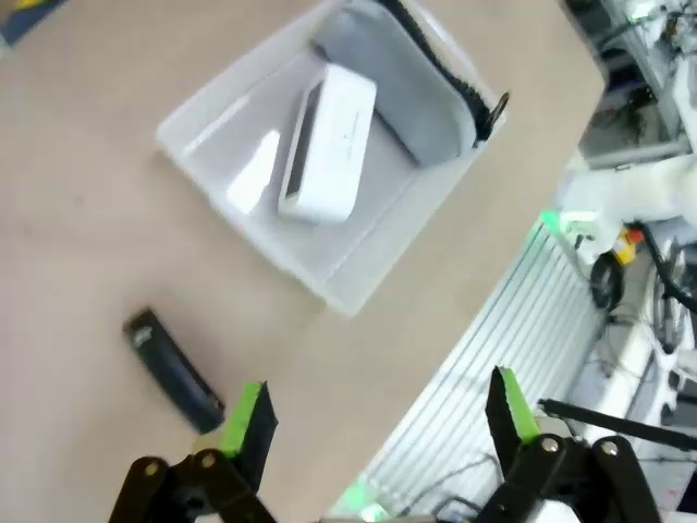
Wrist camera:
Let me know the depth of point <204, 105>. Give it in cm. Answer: ~27.8 cm
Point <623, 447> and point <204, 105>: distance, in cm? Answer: ~33.3 cm
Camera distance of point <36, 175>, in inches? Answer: ~10.3 in
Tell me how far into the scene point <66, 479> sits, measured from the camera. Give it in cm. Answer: ~27.5 cm
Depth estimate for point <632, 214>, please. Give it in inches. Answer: ~24.8 in
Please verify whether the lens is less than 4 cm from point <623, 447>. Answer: no
